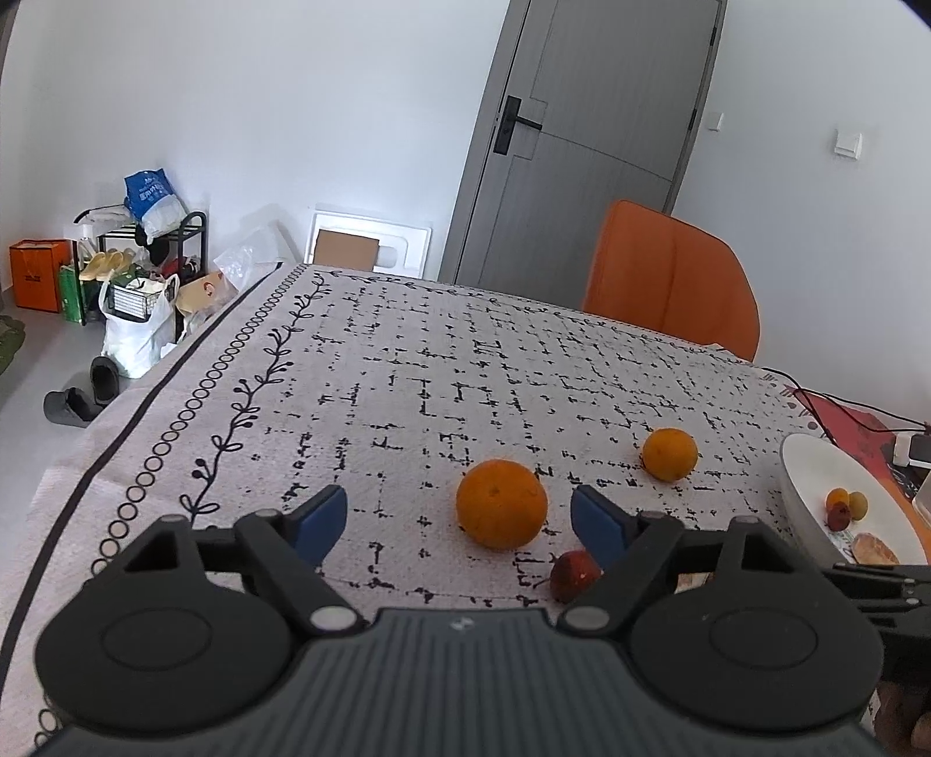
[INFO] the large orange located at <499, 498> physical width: 4.1cm
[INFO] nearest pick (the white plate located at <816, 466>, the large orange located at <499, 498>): The large orange
